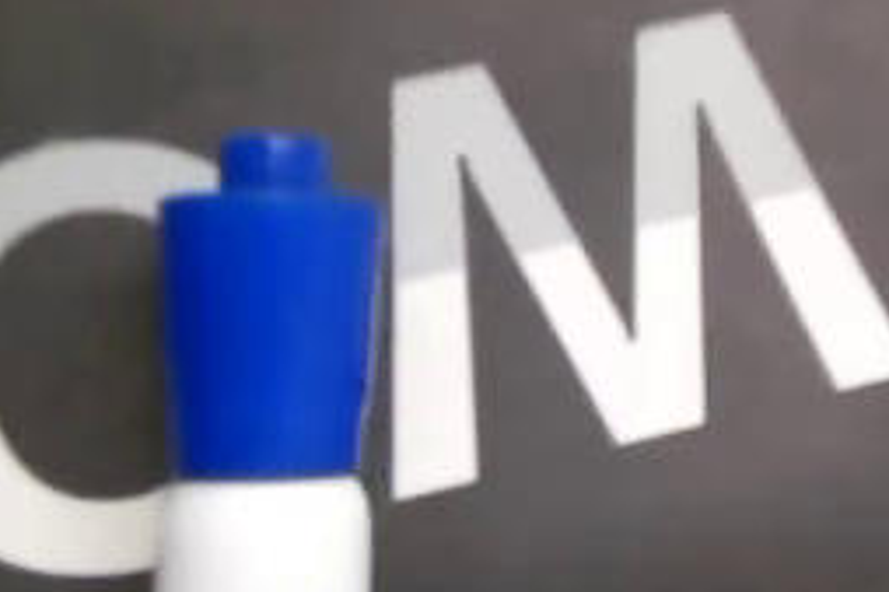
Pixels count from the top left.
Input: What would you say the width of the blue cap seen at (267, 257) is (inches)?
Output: 0.6 in
